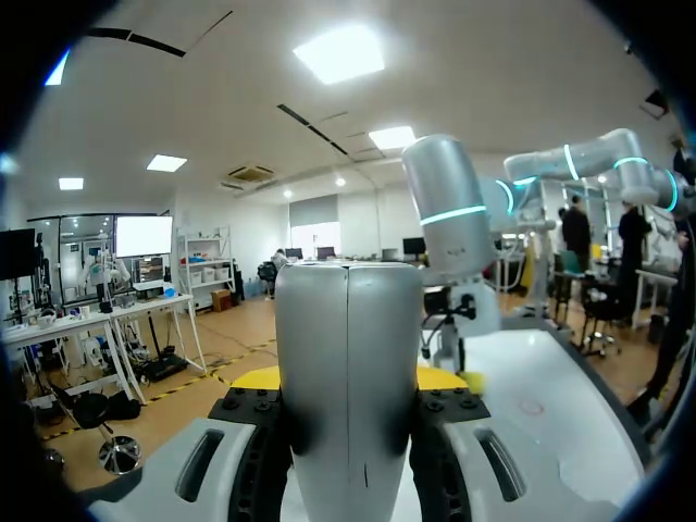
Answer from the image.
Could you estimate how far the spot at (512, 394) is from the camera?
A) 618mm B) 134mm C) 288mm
C) 288mm
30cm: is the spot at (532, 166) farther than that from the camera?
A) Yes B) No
A) Yes
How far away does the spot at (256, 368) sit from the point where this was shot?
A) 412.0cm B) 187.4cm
B) 187.4cm
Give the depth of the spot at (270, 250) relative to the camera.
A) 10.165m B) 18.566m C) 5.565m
C) 5.565m
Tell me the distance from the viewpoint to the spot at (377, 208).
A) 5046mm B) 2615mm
A) 5046mm
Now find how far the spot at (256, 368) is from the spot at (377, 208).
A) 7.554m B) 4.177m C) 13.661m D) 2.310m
B) 4.177m
